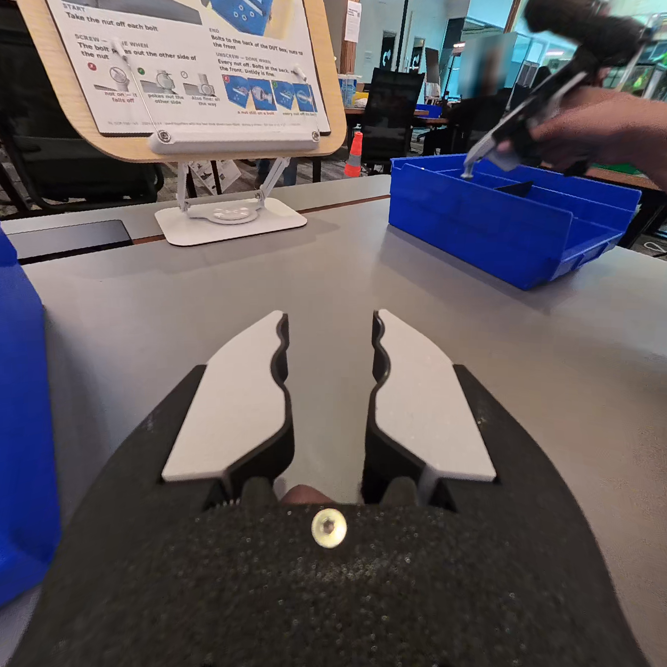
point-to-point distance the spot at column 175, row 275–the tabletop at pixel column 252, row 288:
10 centimeters.
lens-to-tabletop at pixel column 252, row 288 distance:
33 centimeters.
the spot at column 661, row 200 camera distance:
116 centimeters.
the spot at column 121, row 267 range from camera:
35 centimeters.
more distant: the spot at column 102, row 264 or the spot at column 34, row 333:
The spot at column 102, row 264.
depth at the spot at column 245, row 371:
9 centimeters.
